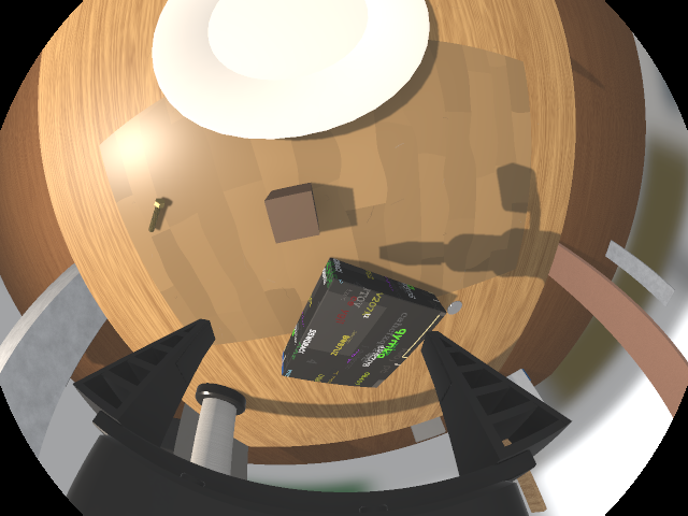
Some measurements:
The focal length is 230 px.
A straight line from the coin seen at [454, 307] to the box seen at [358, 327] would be 13.9cm long.
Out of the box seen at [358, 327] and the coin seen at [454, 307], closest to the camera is the box.
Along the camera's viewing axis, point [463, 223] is 20.5cm out.
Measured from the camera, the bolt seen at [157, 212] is 14.8cm away.
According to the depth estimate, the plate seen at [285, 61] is 11.5cm from the camera.
